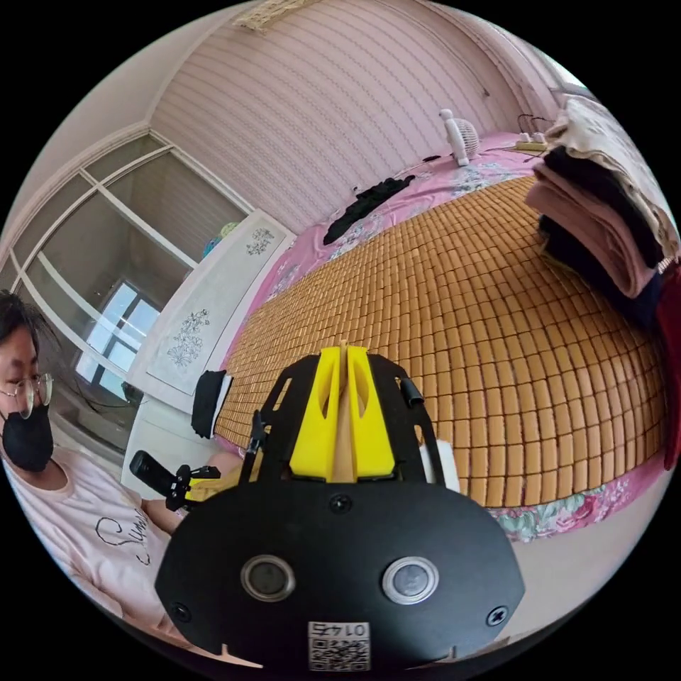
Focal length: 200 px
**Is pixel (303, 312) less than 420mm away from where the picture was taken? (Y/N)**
N

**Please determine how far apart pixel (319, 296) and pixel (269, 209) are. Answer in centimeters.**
182.9cm

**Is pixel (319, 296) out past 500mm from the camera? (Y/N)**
Y

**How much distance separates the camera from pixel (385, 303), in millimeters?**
528mm

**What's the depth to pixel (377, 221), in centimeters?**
89.5cm

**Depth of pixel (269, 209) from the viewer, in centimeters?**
184.6cm

